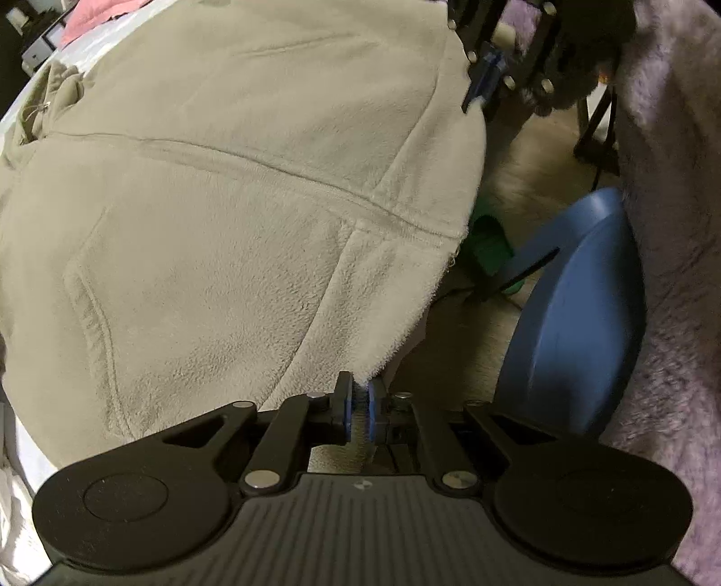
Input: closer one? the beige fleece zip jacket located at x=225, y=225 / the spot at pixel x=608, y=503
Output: the spot at pixel x=608, y=503
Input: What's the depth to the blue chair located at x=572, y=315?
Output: roughly 0.162 m
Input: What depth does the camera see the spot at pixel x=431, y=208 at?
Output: roughly 0.166 m
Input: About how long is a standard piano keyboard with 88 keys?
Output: About 1.2 metres (4 feet)
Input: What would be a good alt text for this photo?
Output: A black robot gripper reaches toward a beige garment lying near the edge of a white surface.
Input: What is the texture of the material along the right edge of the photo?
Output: It looks soft and fuzzy, like plush fleece.
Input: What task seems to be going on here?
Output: The gripper seems to be handling a piece of clothing, perhaps to fold it.
